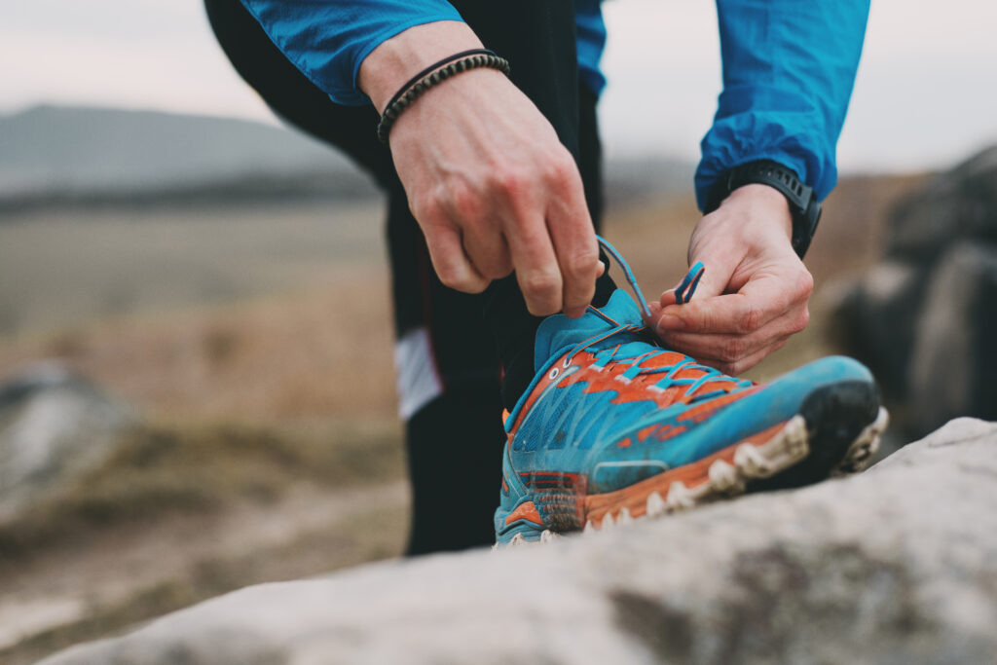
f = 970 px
[INFO] est. length of the black bead bracelet seen at (433, 80): 0.086 m
[INFO] the rubber outsole seen at (756, 462) overall length: 0.239 m
[INFO] the blue shoe upper seen at (634, 403) camera depth: 0.640 m
